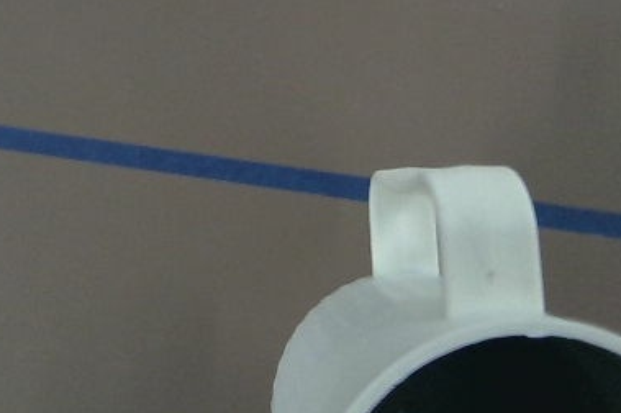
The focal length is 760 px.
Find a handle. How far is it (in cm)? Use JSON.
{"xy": [459, 225], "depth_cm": 15.0}
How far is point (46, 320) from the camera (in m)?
0.31
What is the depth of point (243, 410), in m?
0.30
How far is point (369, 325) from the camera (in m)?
0.18
